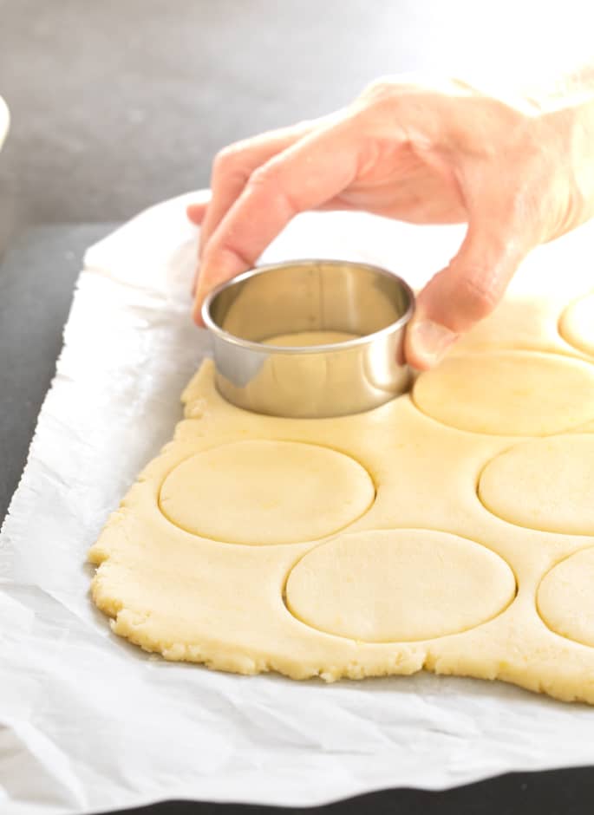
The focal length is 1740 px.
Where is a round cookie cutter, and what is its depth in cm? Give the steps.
Position in the image: (310, 312)
Opposite edges: (214, 342), (403, 333)
Span in pixels = sqrt((403 - 214)^2 + (342 - 333)^2) = 189 px
True span: about 7.0 cm
Depth = focal length * true span / span in pixels = 1740 * 7.0 / 189 = 64.4 cm
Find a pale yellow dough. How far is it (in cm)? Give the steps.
Position in the image: (266, 492)
Opposite edges: (159, 496), (374, 489)
Span in pixels = sqrt((374 - 159)^2 + (496 - 489)^2) = 215 px
True span: about 7.3 cm
Depth = focal length * true span / span in pixels = 1740 * 7.3 / 215 = 59.1 cm
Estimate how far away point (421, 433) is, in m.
0.61
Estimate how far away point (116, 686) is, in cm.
51.6
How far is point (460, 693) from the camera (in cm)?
51.2
